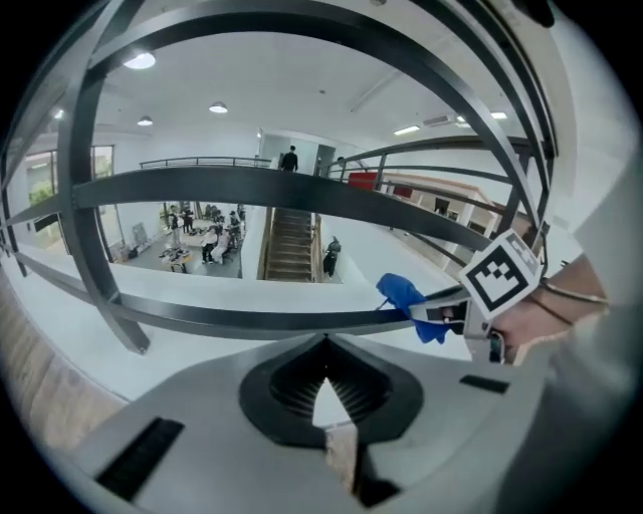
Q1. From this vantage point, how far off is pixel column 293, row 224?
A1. 4737 mm.

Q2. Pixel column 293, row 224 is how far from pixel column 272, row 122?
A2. 3947 mm.

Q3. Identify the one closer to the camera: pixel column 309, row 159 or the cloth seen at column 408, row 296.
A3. The cloth seen at column 408, row 296.

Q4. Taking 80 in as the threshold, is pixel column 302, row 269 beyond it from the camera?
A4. Yep.

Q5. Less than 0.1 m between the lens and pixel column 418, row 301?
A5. Nope.

